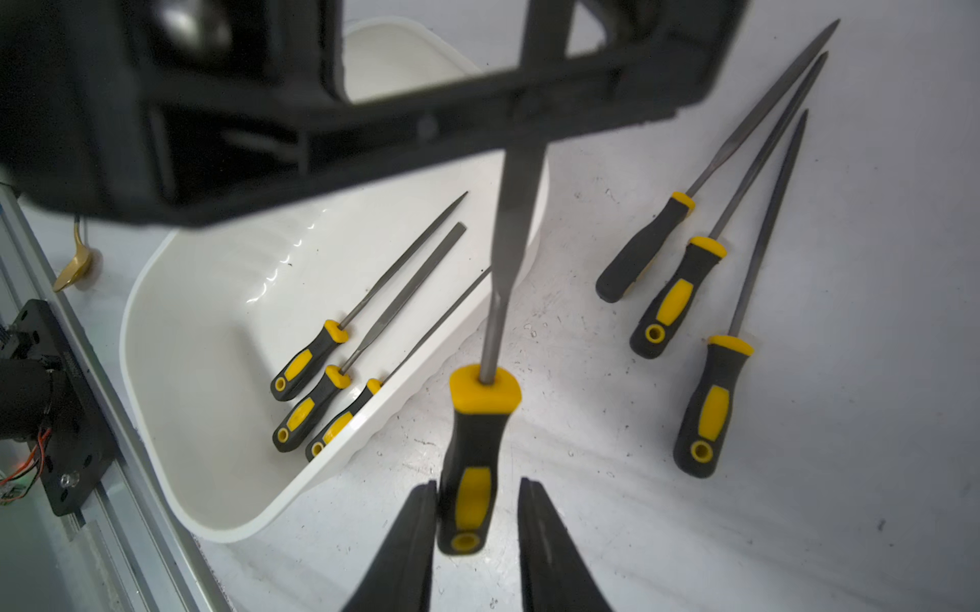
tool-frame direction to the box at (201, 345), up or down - down
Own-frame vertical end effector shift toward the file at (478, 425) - up
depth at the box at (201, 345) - 0.24 m
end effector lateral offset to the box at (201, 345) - left by 0.19 m
